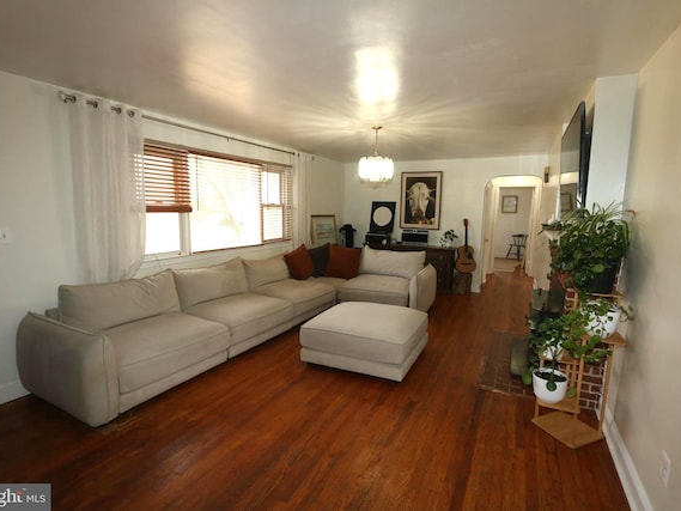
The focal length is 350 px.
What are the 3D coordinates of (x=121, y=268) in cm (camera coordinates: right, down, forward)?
(-187, 11, 303)

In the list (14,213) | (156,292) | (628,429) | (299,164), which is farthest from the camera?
(299,164)

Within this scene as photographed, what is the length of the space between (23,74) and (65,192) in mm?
811

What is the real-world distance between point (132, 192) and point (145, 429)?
6.39 ft

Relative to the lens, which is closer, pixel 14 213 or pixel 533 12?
pixel 533 12

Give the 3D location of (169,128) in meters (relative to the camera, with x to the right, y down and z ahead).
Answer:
(-1.69, -1.26, 3.48)

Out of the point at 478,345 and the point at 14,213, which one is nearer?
the point at 14,213

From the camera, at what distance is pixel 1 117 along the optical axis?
241 centimetres

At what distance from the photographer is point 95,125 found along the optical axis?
2.82m

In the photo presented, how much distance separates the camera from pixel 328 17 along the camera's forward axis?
5.08ft

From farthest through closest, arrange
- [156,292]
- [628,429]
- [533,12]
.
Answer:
[156,292] → [628,429] → [533,12]

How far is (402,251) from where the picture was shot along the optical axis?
5402 millimetres

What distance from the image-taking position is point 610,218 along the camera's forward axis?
2.16 meters

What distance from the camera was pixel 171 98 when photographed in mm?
2856

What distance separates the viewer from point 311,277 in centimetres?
486

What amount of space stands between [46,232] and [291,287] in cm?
227

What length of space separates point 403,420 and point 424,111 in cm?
250

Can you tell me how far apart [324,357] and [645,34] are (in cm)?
284

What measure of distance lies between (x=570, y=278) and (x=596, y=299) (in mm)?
247

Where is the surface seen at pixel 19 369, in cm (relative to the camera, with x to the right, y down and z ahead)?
(-227, 80, 252)

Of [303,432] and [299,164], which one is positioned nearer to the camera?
[303,432]

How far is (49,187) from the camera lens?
266 centimetres

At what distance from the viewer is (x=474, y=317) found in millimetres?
4498
